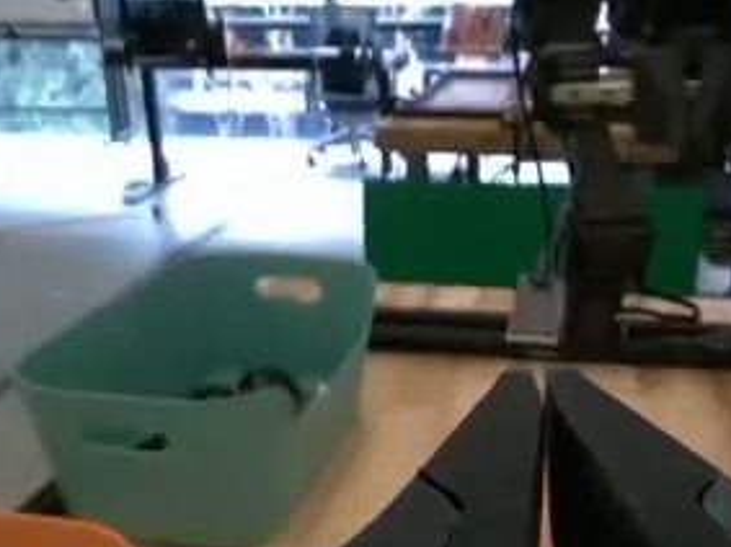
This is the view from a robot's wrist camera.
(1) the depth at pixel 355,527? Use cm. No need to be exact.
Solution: Approximately 57 centimetres.
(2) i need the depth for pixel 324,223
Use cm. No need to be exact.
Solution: Somewhere near 395 centimetres.
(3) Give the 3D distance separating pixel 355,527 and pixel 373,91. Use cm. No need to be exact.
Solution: Roughly 403 centimetres.
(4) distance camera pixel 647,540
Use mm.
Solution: I'd say 62 millimetres.
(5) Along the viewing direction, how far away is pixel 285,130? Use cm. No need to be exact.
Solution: Close to 475 centimetres.
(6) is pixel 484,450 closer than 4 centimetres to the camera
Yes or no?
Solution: no
